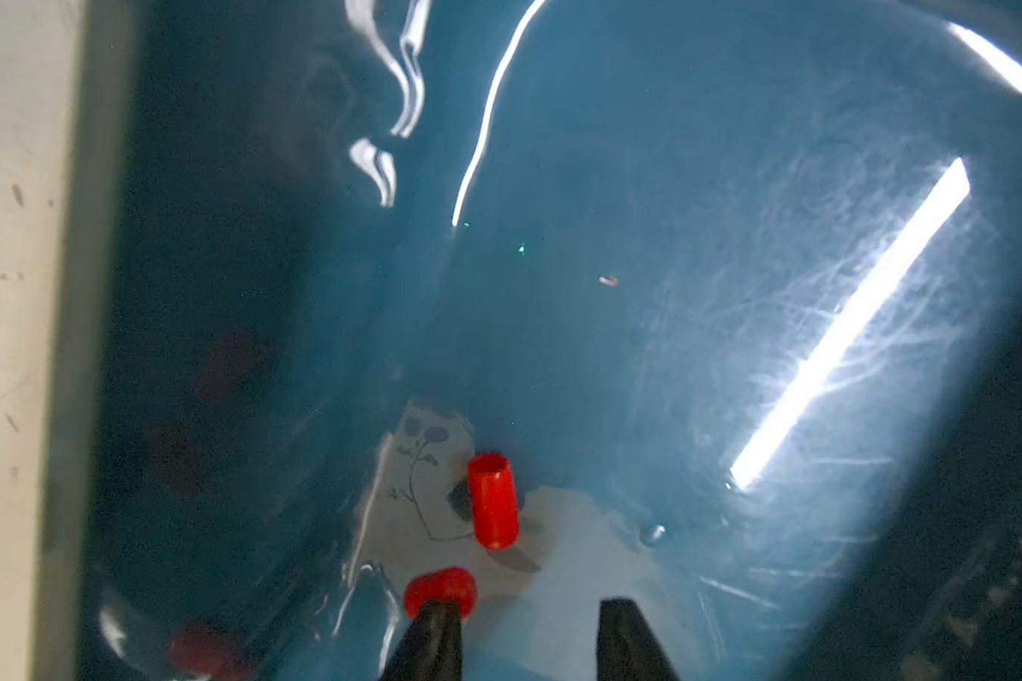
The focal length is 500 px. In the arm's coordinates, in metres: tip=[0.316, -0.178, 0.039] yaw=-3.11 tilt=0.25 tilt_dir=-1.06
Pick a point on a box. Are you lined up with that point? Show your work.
Box: pixel (668, 219)
Spot straight below the gripper: (540, 534)
Offset right in the picture ≈ 0.026 m
Offset up in the picture ≈ 0.069 m
Picture right, in the arm's axes = (cos(yaw), sin(yaw)) = (cos(-3.11), sin(-3.11)) = (-1.000, -0.032)
Picture up, in the arm's axes = (-sin(yaw), cos(yaw)) = (0.032, -1.000)
Move = offset right · picture right + offset up · picture up = 0.026 · (-1.000, -0.032) + 0.069 · (0.032, -1.000) = (-0.024, -0.070) m
Goal = tip + move = (0.316, -0.178) + (-0.024, -0.070) = (0.292, -0.248) m
Distance to move = √((-0.024)² + (-0.070)²) = 0.074 m
Lined up (within 0.02 m)? 0.074 ≥ 0.02, so no
